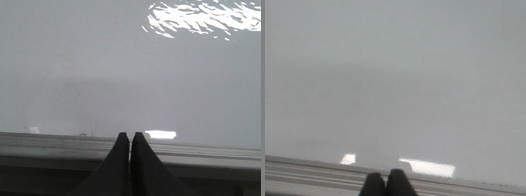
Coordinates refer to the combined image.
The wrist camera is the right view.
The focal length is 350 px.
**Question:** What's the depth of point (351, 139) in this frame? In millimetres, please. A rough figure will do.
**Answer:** 181

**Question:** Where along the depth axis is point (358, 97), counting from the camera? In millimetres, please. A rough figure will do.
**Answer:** 185

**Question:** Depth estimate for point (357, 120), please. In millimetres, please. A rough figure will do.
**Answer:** 183

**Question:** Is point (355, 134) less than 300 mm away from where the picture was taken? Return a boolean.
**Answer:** true

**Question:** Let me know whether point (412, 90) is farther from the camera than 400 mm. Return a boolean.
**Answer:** false

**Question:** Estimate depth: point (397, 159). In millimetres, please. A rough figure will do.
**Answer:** 180

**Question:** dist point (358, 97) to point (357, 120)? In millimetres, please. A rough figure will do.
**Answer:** 12

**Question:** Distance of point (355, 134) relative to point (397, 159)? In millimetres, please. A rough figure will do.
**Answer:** 26

